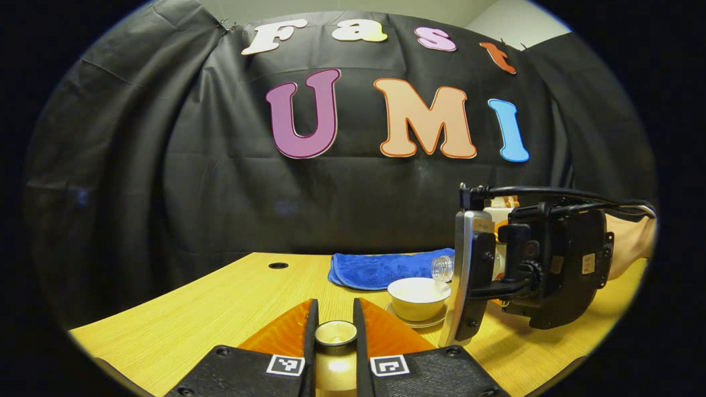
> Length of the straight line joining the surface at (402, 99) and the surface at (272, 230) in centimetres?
64.0 centimeters
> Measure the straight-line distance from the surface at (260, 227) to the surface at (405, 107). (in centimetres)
64.4 centimeters
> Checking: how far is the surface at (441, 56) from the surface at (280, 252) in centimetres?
105.9 centimeters
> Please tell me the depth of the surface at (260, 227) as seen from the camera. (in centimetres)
65.8 centimeters
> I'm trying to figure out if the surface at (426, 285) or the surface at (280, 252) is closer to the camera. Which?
the surface at (426, 285)
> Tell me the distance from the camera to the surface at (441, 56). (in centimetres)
64.0 centimeters
